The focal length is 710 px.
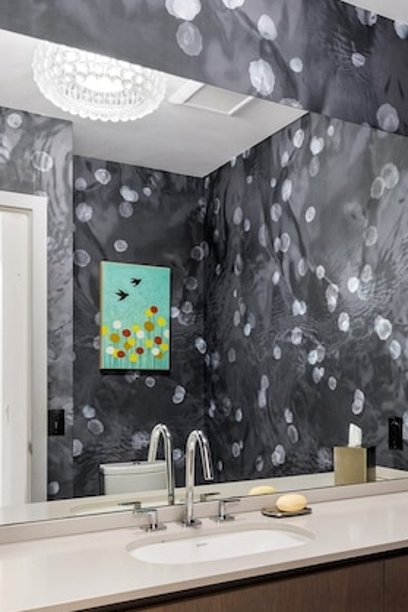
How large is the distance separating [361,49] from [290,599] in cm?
180

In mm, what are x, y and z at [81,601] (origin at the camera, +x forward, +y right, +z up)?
(1303, -228, -553)

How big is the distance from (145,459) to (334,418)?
0.68 meters

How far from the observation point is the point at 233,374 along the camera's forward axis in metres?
2.10

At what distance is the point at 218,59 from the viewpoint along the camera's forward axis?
217 cm

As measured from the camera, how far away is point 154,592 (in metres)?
1.37

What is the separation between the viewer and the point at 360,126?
242 centimetres

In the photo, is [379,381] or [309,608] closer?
[309,608]

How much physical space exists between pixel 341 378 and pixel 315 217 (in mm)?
535

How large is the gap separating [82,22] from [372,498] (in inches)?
65.9

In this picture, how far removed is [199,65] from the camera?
2140 mm

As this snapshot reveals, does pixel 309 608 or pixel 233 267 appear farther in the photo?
pixel 233 267

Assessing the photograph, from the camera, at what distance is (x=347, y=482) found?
7.56ft

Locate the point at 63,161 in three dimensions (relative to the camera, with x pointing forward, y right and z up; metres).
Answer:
(1.95, -0.35, 0.36)

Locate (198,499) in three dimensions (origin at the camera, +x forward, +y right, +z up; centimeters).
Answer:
(203, -2, -57)

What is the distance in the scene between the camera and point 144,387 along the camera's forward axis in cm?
199

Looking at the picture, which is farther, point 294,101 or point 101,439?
point 294,101

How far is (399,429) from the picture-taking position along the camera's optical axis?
94.8 inches

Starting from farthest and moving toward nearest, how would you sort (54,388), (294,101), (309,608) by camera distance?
(294,101), (54,388), (309,608)

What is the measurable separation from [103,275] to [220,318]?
0.37 metres

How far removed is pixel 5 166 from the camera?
6.15ft

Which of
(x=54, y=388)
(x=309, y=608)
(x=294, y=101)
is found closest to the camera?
(x=309, y=608)

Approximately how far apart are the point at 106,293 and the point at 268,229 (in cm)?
58
